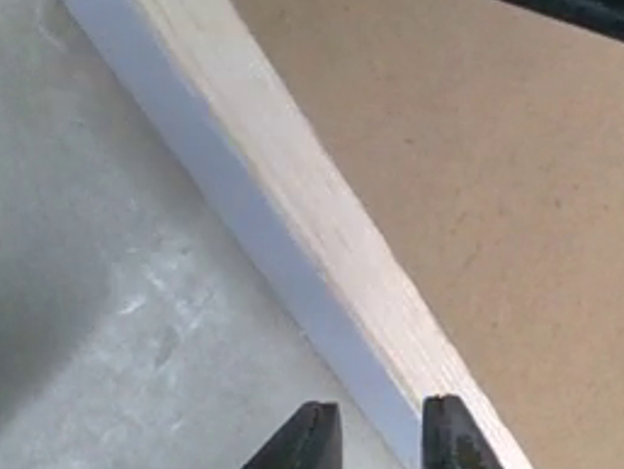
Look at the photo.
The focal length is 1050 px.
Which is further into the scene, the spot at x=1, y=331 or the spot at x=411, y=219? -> The spot at x=411, y=219.
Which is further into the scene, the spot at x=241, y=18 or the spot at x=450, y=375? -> The spot at x=450, y=375.
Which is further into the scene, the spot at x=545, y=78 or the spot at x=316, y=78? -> The spot at x=545, y=78.
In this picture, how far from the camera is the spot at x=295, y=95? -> 0.189 m.
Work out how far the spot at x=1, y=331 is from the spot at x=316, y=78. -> 0.069 m.
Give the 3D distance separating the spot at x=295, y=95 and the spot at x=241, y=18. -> 0.021 m.
